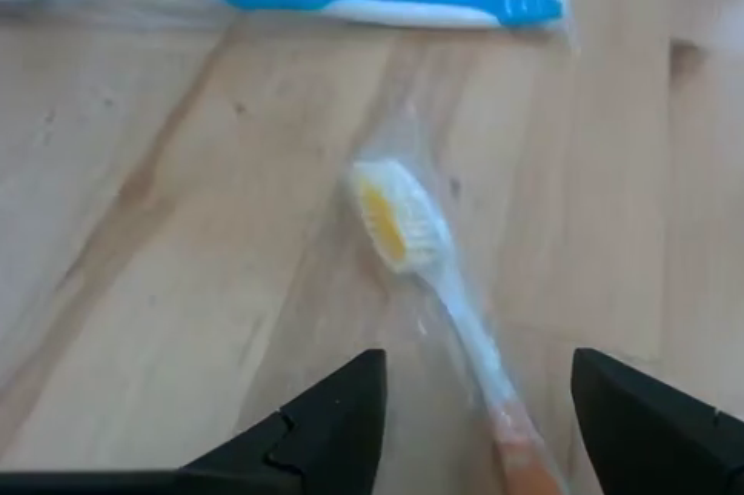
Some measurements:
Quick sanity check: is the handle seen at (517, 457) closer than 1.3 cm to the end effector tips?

No.

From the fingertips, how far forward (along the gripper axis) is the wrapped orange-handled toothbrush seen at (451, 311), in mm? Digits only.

19

